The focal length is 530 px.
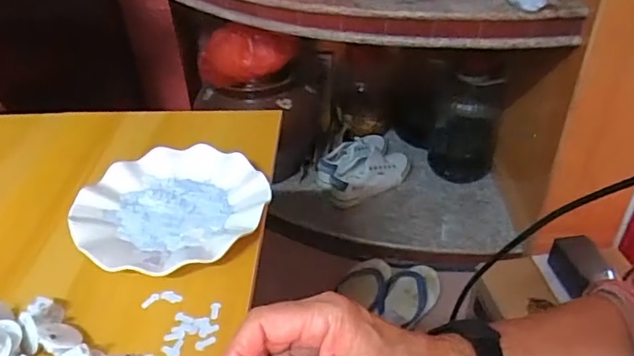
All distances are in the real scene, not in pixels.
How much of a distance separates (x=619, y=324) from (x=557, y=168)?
64.4 centimetres

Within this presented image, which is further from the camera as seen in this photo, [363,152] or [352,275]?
[363,152]

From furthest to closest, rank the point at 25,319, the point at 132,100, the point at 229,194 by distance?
the point at 132,100 > the point at 229,194 > the point at 25,319

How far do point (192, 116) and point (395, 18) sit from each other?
37.3cm

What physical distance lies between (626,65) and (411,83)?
25.48 inches

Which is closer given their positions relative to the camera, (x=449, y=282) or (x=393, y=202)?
(x=449, y=282)

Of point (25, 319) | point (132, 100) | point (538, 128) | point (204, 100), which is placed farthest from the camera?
point (132, 100)

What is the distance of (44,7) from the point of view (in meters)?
1.17

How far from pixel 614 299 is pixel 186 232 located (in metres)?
0.37

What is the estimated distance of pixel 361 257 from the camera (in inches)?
48.44

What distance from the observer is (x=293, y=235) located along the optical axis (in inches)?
49.43

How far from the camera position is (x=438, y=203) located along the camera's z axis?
128.6 centimetres

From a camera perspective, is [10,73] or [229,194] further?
[10,73]

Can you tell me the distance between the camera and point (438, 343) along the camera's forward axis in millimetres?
316

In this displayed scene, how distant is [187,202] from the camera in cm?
55.2

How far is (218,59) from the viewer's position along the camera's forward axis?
46.69 inches

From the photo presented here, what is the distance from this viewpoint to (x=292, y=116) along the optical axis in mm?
1264

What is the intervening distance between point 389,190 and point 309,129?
25.4 cm

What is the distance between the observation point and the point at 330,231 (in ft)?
4.01

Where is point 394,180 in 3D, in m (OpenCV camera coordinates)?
(0.192, 0.007, 1.315)

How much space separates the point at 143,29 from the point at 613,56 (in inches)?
38.26

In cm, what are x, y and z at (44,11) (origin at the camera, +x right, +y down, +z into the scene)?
(-60.2, -36.8, 117.5)

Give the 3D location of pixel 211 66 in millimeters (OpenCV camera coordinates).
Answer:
(-238, -252, 1200)
